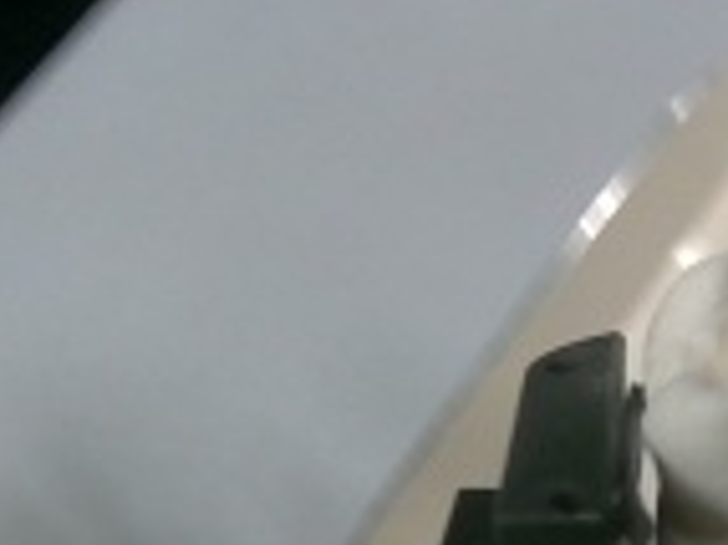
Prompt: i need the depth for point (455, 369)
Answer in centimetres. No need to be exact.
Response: 24

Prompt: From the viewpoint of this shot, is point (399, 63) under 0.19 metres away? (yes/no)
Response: no

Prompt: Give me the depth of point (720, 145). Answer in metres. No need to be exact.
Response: 0.21

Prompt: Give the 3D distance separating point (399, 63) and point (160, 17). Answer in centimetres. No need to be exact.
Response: 15

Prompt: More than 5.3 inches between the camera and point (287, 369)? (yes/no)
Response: yes

